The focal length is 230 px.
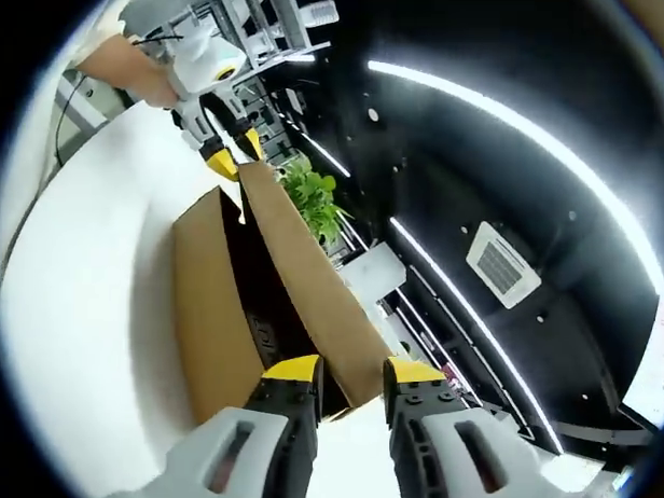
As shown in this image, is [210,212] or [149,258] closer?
[149,258]

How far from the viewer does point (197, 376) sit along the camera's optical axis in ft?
0.458

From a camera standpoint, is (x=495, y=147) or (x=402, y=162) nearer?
(x=495, y=147)

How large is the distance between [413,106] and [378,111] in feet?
2.449

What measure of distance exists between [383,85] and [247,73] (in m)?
1.752

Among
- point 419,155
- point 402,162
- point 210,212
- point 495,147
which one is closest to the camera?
point 210,212

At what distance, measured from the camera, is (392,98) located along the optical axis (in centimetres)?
238.4

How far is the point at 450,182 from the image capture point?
7.952 ft

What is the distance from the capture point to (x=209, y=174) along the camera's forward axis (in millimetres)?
555

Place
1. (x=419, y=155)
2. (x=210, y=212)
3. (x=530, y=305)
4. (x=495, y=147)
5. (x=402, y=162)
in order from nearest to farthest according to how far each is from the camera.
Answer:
(x=210, y=212) < (x=495, y=147) < (x=530, y=305) < (x=419, y=155) < (x=402, y=162)

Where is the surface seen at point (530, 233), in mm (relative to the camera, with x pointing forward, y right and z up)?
(1588, 1946, 177)

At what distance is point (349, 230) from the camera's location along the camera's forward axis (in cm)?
523.0

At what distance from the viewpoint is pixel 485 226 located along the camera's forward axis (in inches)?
79.67

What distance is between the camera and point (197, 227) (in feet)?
0.765

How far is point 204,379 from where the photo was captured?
0.446 feet

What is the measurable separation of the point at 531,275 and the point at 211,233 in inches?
99.29

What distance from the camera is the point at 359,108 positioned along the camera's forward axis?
315.6cm

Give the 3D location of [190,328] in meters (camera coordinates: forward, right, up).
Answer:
(0.167, -0.129, -0.070)

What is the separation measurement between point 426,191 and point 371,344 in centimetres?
327.2

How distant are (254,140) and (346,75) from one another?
3656 mm

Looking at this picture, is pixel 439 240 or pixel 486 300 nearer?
pixel 486 300

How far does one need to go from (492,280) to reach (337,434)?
9.237 ft

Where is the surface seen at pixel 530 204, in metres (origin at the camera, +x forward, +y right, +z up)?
(1.452, 1.812, 0.436)
